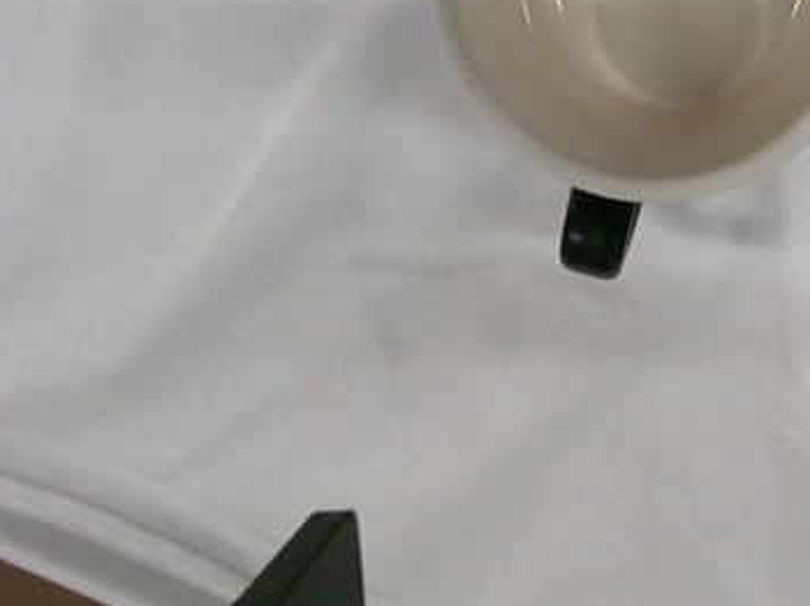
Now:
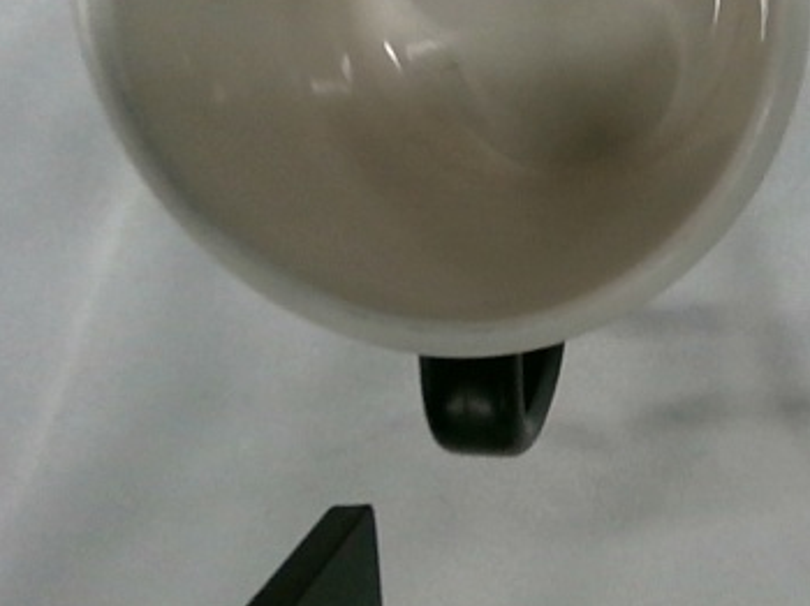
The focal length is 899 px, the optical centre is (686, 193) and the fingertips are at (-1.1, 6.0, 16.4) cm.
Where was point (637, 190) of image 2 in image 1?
[711, 122]
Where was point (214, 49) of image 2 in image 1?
out of view
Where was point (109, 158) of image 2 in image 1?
[324, 16]
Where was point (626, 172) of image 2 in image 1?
[704, 108]
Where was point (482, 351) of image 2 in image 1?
[619, 198]
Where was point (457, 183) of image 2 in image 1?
[587, 91]
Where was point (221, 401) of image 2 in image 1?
[360, 213]
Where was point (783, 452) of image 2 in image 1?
[767, 338]
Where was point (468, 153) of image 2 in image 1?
[594, 71]
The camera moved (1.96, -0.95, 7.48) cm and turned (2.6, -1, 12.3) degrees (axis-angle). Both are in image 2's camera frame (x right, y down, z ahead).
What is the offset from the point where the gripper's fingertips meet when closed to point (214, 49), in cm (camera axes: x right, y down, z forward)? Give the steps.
Match in image 1: out of view, so can't triangulate
Depth ≈ 14.6 cm
Right of the camera = (x − centre x) × depth ÷ focal length = (214 − 686) × 14.6 ÷ 899 = -7.7 cm
Down from the camera = (y − centre y) × depth ÷ focal length = (49 − 193) × 14.6 ÷ 899 = -2.3 cm
From the fingertips = (right, down, depth) − fingertips = (-7.7, -2.3, 14.6) − (-1.1, 6.0, 16.4) = (-6.6, -8.3, -1.8) cm
Between the fingers? no
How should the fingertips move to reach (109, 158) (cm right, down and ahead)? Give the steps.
Match in image 1: (324, 16)
Lens distortion: small
With the camera's turn undone = (324, 16) rotated by (-2.6, 1, -12.3) degrees = (319, 137)
Parallax in x = 319 − 109 = 210 px
Pixels from centre = 319 − 686 = -367 px
Depth = (focal length × move right − pixels from centre × move ahead) ÷ parallax = (899 × 1.96 − (-367) × 7.48) ÷ 210 = (1762.04 − (-2745.16)) ÷ 210 = 4507.2 ÷ 210 = 21.5 cm
Right of the camera ≈ -14.0 cm
Down from the camera ≈ -0.8 cm
From the fingertips = (right, down, depth) − fingertips = (-14.0, -0.8, 21.5) − (-1.1, 6.0, 16.4) = (-12.9, -6.8, 5.1) cm
Between the fingers? no
